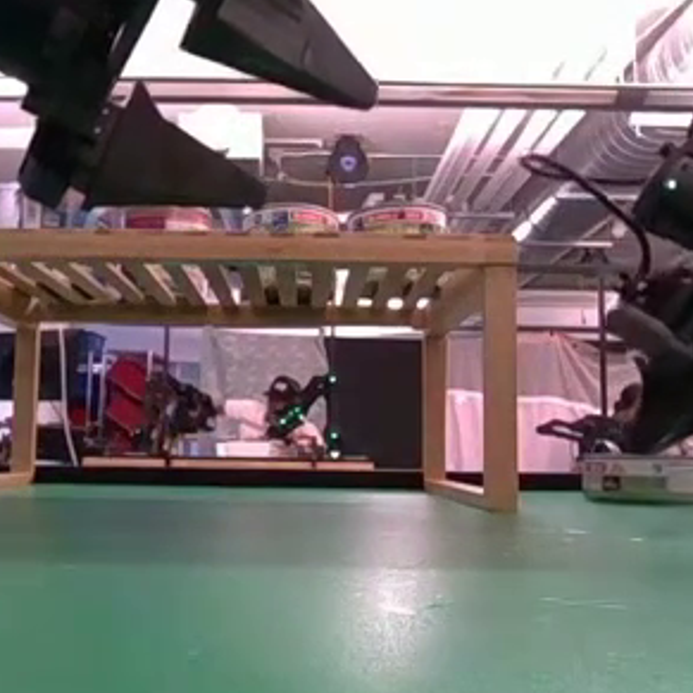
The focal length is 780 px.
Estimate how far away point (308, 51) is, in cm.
25.5
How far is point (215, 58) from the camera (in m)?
0.24
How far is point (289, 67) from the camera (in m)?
0.25
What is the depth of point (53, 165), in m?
0.32
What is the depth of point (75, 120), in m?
0.30
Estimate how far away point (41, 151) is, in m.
0.32
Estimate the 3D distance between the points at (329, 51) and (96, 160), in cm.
11.4
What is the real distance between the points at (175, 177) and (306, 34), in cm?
9.8
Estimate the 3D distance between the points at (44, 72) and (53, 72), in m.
0.004
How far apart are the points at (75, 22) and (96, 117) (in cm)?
7.8
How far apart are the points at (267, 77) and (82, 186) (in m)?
0.12
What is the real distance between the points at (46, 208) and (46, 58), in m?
0.10
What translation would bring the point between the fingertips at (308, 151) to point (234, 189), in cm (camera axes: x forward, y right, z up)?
2.7, -3.2, -0.9
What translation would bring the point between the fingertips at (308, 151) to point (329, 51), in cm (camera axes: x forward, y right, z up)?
-5.1, 0.7, 1.9
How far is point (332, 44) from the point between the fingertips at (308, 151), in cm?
5.5
